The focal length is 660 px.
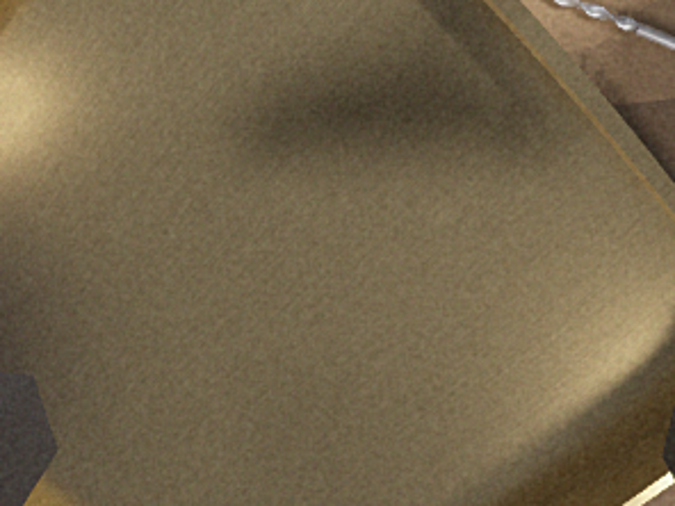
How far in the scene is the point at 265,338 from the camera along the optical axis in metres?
0.21

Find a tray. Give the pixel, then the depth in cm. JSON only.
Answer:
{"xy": [270, 242], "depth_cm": 19.4}

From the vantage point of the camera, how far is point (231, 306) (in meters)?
0.20

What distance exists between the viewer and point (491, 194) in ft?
0.59

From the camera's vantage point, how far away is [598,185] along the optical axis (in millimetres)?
176

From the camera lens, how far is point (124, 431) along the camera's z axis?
9.06 inches

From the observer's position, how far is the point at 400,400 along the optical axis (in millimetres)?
210

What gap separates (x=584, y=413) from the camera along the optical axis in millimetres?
205
